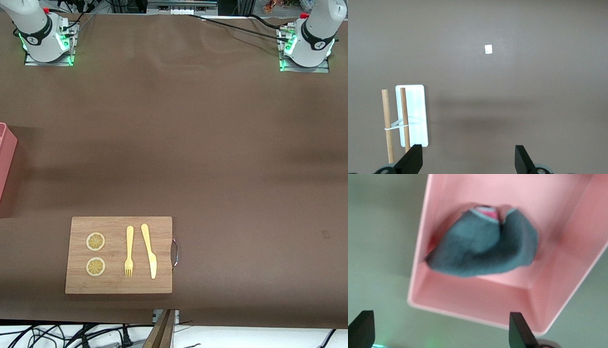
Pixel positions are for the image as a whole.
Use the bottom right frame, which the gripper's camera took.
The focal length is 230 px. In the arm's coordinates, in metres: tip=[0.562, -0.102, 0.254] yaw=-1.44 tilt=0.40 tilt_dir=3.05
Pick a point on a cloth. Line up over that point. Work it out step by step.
Cloth: at (484, 247)
Going straight down, the gripper lands at: (465, 195)
Gap right in the image ≈ 0.036 m
Gap up in the image ≈ -0.074 m
Image right, in the arm's axes = (cos(yaw), sin(yaw)) = (cos(-1.44), sin(-1.44)) = (0.130, -0.991)
Image up, in the arm's axes = (-sin(yaw), cos(yaw)) = (0.991, 0.130)
Move = gap right · image right + gap up · image up = 0.036 · (0.130, -0.991) + (-0.074) · (0.991, 0.130) = (-0.069, -0.045) m
New position = tip + move = (0.562, -0.102) + (-0.069, -0.045) = (0.493, -0.147) m
Length of the move = √((-0.069)² + (-0.045)²) = 0.082 m
Lined up already (within 0.02 m)? 0.082 ≥ 0.02, so no
